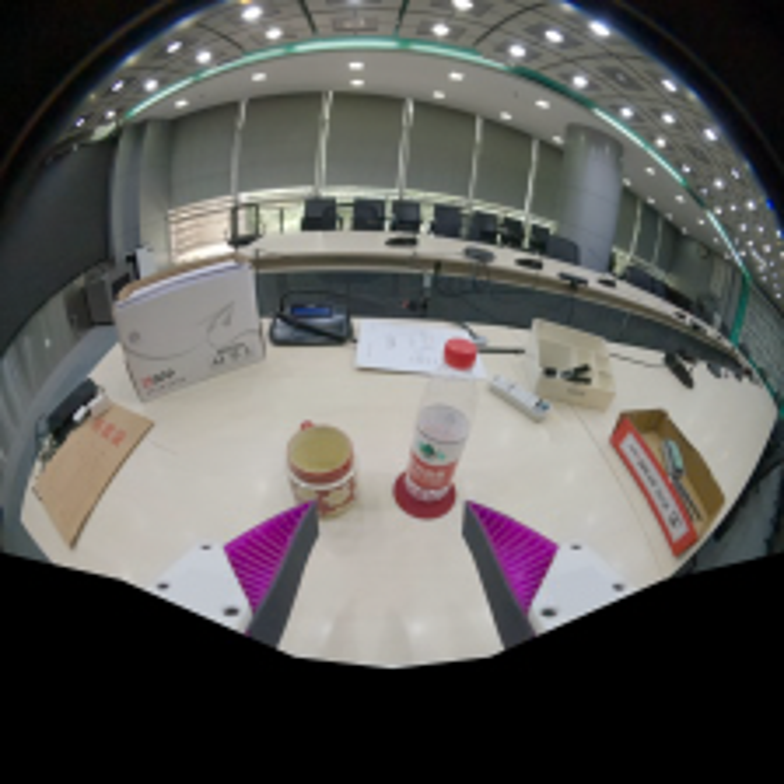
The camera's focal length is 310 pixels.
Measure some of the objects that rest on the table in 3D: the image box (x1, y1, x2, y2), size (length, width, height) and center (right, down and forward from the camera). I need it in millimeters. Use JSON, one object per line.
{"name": "ceramic mug", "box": [287, 420, 357, 518], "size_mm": [84, 81, 94], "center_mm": [-82, 108, 366]}

